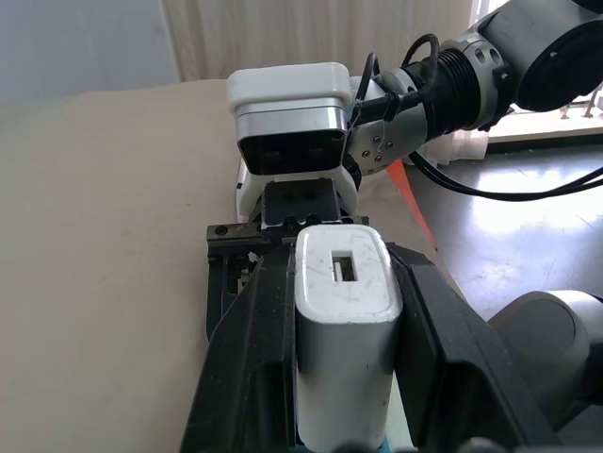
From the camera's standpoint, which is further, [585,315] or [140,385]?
[585,315]

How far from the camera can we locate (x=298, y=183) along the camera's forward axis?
0.186 meters

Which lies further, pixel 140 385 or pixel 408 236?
pixel 408 236

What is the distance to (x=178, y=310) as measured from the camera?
0.210m

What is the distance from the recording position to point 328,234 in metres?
0.096

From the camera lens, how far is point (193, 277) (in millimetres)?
233

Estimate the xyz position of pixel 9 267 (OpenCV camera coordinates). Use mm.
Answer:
(-201, 27, 252)

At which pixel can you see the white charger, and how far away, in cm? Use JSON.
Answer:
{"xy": [345, 325], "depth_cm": 7.2}

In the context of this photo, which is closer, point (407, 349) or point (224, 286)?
point (407, 349)

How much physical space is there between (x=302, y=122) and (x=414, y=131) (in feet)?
0.484

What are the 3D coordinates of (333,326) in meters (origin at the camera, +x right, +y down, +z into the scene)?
(0.006, 0.019, 0.072)

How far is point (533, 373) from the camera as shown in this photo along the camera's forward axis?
0.306 meters

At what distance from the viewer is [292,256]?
0.089 meters

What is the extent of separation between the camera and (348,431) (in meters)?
0.089

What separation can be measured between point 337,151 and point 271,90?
39mm

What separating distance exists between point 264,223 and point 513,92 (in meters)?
0.197

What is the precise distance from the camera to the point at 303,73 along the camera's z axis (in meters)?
0.138

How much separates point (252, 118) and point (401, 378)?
0.101 metres
